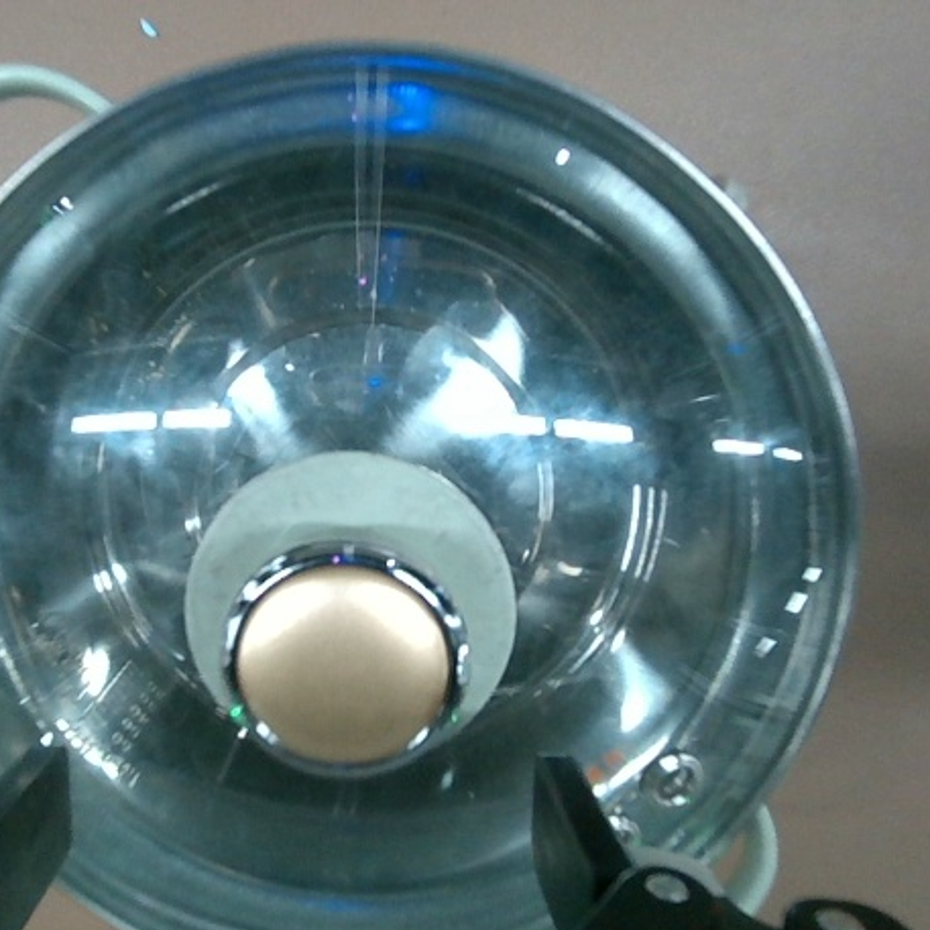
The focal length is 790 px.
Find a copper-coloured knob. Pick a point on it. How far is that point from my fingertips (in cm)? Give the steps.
Where the fingertips would meet: at (302, 795), depth ≈ 16.4 cm
Copper-coloured knob: at (346, 660), depth ≈ 13.6 cm
Ahead = object depth − fingertip depth = 13.6 − 16.4 = -2.8 cm
Right of the fingertips ≈ 0.9 cm
Down from the fingertips ≈ -3.4 cm
Total distance = √(ahead² + right² + down²) = √((-2.8)² + 0.9² + (-3.4)²) = 4.5 cm
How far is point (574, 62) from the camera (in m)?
0.290
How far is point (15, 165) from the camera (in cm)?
30.8
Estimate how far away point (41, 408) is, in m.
0.210
